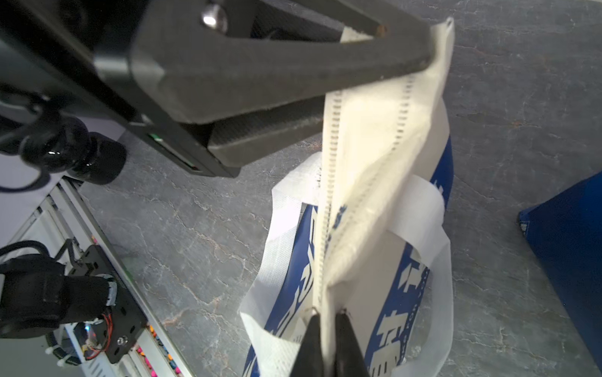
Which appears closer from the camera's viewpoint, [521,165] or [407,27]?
[407,27]

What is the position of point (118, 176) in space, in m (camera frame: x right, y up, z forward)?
(-0.363, 0.023, 0.553)

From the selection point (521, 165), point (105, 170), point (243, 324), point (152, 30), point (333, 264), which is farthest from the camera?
point (105, 170)

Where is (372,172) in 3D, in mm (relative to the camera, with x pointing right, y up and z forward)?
(26, 5, 87)

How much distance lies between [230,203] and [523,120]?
43.1 cm

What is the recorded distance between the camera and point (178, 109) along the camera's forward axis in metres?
0.064

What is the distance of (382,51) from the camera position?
7.1 cm

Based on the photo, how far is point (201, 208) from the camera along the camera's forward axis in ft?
1.470

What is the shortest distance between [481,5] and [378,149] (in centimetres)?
45.2

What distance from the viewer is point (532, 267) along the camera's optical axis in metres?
0.253

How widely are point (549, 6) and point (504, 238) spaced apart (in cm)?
32.4

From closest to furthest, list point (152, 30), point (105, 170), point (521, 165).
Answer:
point (152, 30) < point (521, 165) < point (105, 170)

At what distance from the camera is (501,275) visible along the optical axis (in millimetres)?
262

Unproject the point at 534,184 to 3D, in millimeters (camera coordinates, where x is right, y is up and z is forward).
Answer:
(275, 4, 273)

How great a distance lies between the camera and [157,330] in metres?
0.410

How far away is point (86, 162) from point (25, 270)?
21.2 centimetres

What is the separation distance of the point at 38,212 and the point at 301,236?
70.2cm

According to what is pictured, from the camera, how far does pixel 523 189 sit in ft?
0.907

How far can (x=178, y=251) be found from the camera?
43.9 cm

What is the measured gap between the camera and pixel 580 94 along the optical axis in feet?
0.920

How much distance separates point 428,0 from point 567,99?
25.5 cm

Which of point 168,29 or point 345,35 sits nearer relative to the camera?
point 168,29
